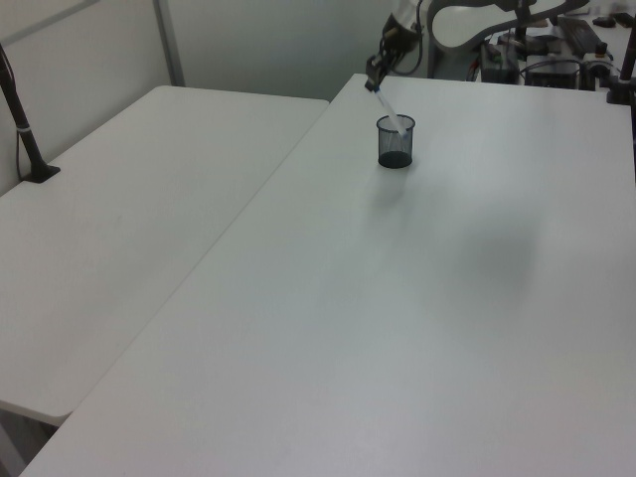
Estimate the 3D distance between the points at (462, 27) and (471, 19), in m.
0.018
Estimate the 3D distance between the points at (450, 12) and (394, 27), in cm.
18.8
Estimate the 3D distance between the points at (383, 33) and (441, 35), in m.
0.205
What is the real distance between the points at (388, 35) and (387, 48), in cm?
2.5
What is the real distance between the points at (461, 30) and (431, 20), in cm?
5.5
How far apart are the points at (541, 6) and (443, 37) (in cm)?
15.4
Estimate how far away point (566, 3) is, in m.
0.899
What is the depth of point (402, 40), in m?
1.147
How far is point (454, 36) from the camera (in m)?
0.985
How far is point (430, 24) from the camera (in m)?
1.004
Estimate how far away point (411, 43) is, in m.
1.154
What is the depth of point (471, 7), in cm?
95.6
